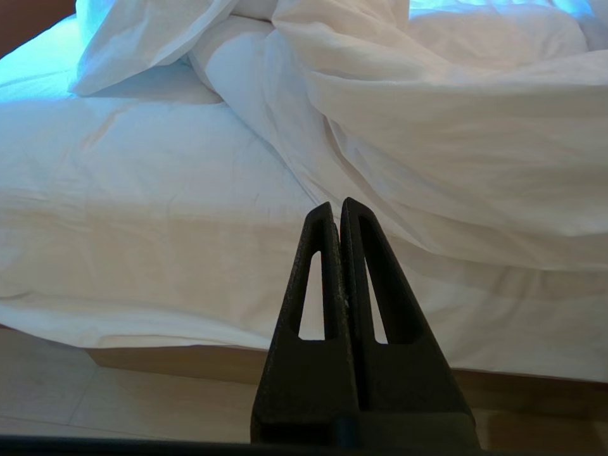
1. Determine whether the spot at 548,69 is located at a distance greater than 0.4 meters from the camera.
Nope.
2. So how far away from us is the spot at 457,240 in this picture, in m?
0.377 meters.
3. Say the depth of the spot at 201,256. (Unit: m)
0.516 meters.
